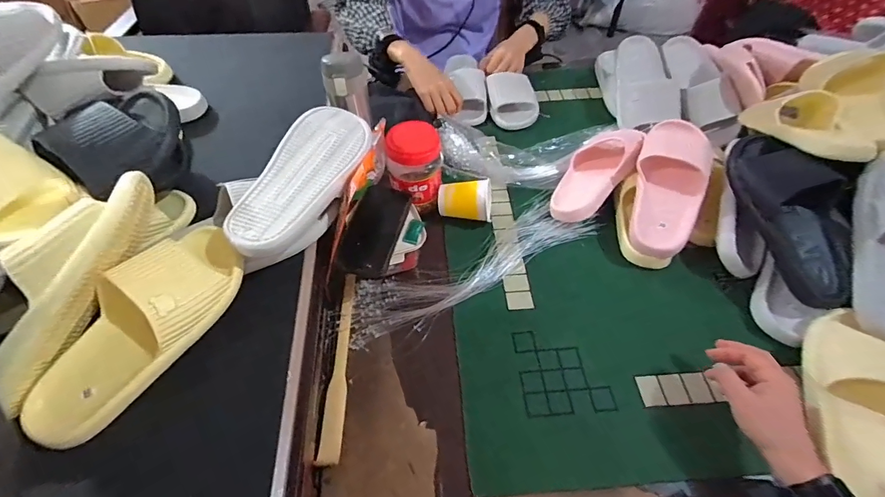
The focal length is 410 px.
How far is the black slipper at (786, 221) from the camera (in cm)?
59.6
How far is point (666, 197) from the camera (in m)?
0.630
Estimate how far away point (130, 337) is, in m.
0.389
